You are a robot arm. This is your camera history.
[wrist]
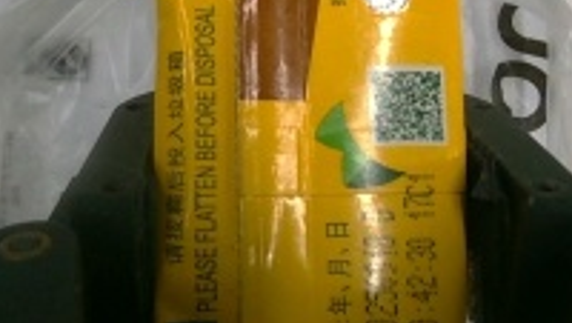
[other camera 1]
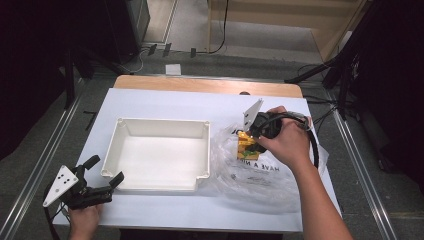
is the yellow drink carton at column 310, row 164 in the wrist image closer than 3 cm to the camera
no

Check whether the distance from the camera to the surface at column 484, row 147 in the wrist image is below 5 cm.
no

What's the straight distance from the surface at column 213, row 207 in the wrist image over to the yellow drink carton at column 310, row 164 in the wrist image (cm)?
1.4

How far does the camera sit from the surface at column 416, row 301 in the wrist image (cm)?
8.1

